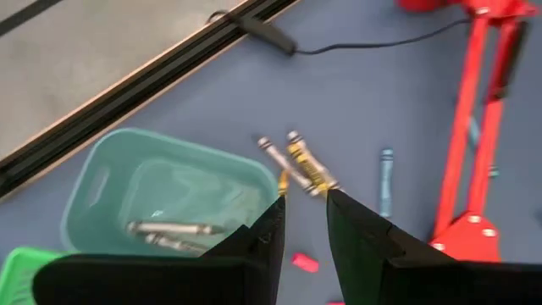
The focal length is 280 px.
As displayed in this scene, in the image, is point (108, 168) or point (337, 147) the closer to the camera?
point (108, 168)

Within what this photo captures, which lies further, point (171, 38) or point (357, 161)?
point (171, 38)

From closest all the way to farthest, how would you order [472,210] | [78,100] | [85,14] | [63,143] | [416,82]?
[472,210] < [63,143] < [416,82] < [78,100] < [85,14]

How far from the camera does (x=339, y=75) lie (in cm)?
29.7

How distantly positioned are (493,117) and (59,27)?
5.262 ft

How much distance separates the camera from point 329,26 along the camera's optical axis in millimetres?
309

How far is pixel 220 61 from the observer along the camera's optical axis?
29.9cm

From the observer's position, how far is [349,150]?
0.916 ft

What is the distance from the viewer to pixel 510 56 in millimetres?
231

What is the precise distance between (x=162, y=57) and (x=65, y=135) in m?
0.122

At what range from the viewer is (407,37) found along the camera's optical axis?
30.7 cm

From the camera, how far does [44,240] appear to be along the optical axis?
0.260m

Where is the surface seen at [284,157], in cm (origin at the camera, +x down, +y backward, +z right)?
(0.2, -27.1, 1.1)

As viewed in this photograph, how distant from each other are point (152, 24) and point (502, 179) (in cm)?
136.8

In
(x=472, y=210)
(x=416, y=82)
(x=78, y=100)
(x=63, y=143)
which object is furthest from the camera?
(x=78, y=100)

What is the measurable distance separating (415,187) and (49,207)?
36.1cm

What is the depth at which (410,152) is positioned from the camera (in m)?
0.279

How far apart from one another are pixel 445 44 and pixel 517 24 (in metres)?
0.076

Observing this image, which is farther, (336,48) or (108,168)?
(336,48)

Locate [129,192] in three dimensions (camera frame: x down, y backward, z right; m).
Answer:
(0.036, -0.263, -0.139)

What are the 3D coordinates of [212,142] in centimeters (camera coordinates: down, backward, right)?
(-1.3, -28.0, -6.2)

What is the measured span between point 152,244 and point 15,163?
15.5 centimetres

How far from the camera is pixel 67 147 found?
27.1cm
